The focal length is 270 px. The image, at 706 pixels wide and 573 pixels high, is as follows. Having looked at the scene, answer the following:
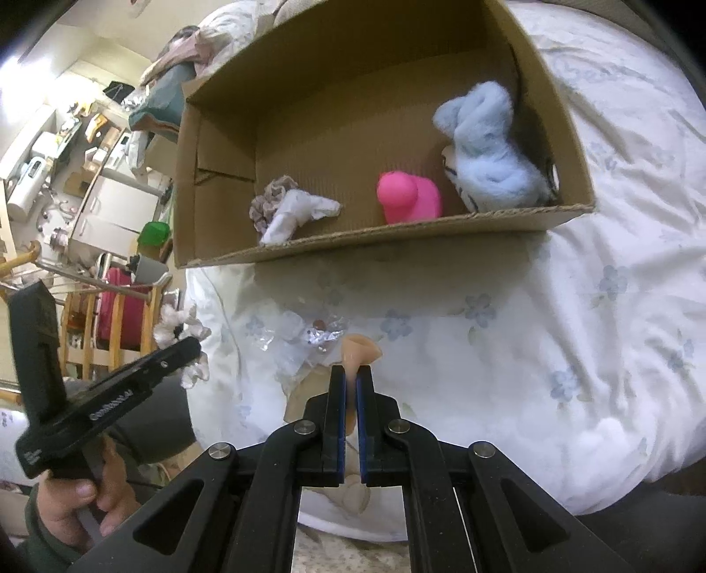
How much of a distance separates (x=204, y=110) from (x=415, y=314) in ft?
0.95

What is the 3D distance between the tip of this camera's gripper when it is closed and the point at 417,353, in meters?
0.07

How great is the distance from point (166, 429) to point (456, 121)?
0.45 meters

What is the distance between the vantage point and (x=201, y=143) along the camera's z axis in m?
0.21

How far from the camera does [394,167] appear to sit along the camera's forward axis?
19.8 cm

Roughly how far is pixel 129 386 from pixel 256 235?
8.47 inches

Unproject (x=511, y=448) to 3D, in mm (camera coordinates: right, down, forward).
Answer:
(99, 88, 129)

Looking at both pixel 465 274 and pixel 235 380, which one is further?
pixel 235 380

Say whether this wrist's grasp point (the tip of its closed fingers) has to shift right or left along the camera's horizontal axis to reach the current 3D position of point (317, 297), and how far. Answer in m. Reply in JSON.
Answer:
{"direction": "left", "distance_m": 0.029}

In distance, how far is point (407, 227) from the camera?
0.11m

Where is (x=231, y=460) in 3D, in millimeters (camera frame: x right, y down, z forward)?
(-33, 43, 61)

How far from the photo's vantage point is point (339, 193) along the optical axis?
0.23m

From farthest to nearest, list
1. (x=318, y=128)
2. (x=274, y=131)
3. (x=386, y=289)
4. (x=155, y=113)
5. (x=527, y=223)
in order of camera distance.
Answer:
(x=155, y=113) > (x=274, y=131) > (x=318, y=128) > (x=386, y=289) > (x=527, y=223)

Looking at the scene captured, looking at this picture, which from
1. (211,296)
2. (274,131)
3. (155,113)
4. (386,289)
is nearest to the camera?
(386,289)

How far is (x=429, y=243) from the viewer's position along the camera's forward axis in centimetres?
18.8

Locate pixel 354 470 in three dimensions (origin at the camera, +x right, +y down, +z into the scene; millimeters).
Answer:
(2, 126, 181)

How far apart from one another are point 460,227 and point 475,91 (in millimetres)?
90

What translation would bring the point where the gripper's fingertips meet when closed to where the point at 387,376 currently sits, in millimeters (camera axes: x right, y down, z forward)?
(24, 13, 55)

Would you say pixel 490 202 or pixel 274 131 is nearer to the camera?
pixel 490 202

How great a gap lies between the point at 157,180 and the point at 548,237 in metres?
3.24

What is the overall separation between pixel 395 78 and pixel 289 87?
10.6 cm

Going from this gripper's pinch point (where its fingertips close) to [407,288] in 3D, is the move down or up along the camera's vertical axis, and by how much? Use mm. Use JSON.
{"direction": "up", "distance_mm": 48}

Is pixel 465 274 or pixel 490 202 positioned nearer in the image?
pixel 490 202

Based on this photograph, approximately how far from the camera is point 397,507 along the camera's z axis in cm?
15.5

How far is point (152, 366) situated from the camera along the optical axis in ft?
0.46

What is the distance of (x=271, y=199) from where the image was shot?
24.1cm

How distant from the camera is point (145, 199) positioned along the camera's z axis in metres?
2.02
